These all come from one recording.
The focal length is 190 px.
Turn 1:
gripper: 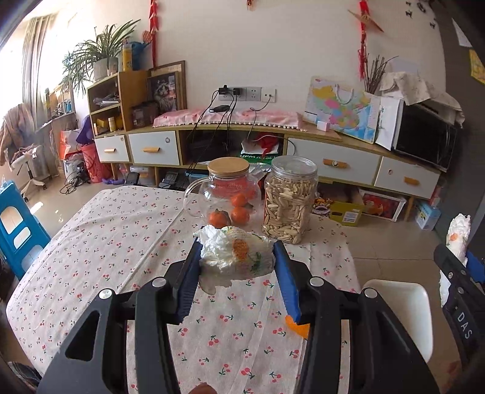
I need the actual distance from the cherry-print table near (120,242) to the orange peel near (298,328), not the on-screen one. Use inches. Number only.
14.9
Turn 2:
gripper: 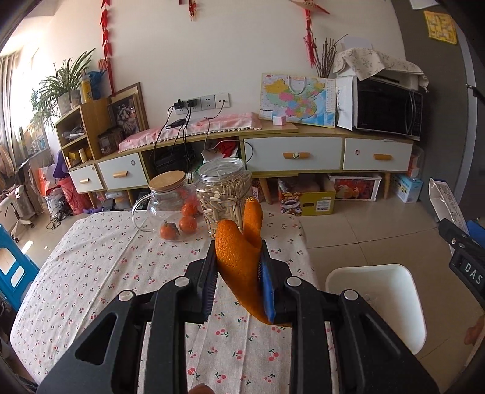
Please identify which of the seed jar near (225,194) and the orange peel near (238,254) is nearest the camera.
orange peel
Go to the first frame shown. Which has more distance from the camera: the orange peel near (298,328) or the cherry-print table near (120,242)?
cherry-print table
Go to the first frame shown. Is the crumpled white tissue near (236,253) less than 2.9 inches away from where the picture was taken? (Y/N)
N
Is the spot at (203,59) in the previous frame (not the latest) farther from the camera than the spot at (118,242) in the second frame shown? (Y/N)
Y
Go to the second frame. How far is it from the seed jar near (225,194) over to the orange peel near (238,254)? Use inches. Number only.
8.8
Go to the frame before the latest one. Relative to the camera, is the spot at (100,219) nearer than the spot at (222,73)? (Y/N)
Y
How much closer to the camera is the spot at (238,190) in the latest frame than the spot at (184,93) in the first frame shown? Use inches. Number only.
28.3
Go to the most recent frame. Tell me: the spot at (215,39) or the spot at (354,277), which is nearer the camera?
spot at (354,277)
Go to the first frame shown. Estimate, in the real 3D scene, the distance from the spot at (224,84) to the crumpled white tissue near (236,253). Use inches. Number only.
44.4
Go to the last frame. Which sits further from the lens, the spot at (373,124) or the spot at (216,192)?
spot at (373,124)
